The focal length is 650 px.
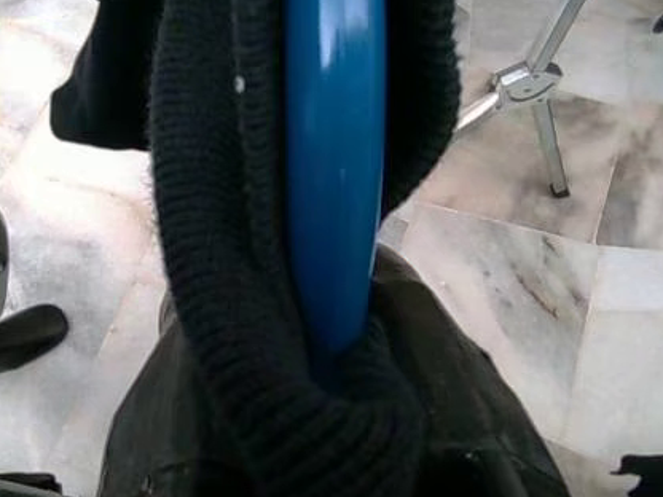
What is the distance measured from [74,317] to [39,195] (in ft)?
0.681

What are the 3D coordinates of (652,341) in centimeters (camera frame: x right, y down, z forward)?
(50.8, 15.1, 107.3)

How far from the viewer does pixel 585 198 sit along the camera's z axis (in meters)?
1.161

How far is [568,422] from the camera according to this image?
3.234ft

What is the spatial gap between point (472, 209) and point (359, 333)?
41.90 inches

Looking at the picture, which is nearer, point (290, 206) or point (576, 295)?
point (290, 206)

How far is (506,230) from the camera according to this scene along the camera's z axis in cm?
110.1

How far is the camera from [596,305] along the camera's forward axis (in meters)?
1.079

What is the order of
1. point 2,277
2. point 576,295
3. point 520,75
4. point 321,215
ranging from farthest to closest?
point 576,295 > point 520,75 > point 2,277 > point 321,215

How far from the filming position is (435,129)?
0.225ft

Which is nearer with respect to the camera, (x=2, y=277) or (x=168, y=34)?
(x=168, y=34)

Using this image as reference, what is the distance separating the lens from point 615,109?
1261mm

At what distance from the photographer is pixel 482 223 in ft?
3.595

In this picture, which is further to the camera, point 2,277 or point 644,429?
point 644,429

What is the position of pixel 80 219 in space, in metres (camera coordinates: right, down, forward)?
(-0.378, -0.045, 0.942)

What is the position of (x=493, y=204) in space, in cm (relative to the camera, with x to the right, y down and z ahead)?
(26.7, -7.1, 111.7)

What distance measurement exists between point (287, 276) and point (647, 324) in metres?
1.147

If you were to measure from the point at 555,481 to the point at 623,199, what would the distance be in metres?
1.206

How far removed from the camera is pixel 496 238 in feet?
3.577

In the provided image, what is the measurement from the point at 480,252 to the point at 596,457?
0.352 meters

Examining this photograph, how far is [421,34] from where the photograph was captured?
65 millimetres

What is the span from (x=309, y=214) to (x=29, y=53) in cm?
115.4

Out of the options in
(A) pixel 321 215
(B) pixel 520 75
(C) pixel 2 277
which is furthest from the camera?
(B) pixel 520 75
